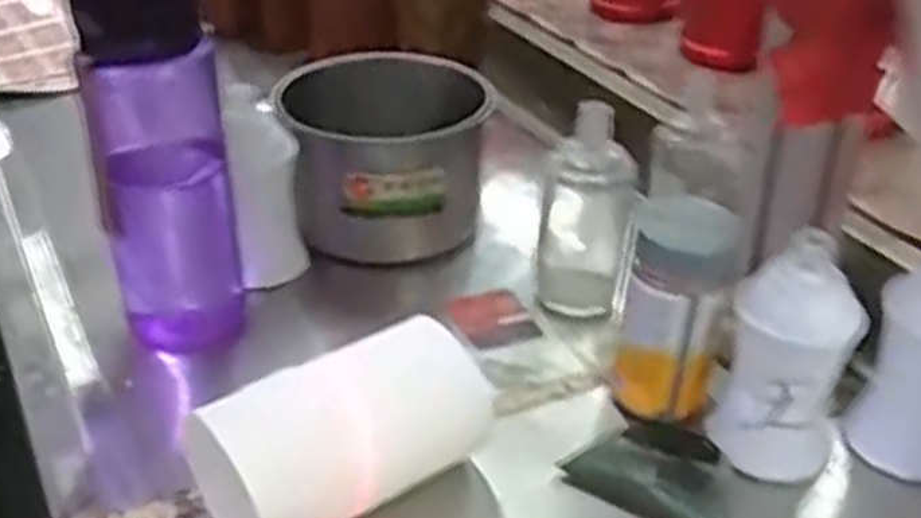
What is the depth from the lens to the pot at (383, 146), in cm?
70.5
